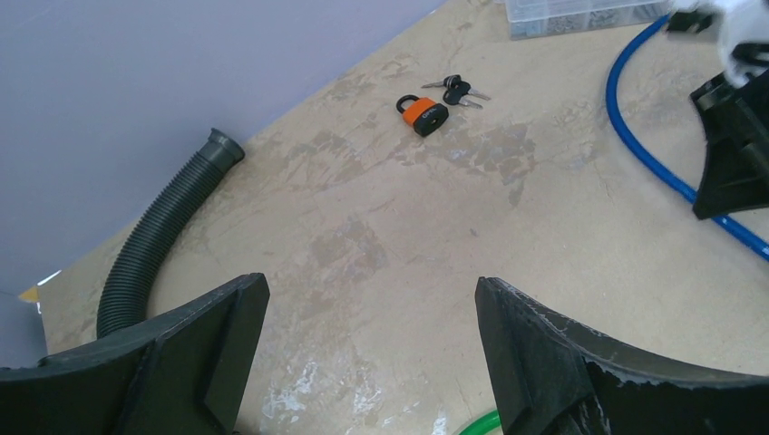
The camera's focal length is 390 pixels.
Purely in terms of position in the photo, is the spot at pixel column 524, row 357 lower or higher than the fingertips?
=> Lower.
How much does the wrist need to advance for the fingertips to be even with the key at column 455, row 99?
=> 376 mm.
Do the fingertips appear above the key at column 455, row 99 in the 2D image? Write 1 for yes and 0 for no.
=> 0.
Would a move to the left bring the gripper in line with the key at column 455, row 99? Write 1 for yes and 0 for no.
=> 0
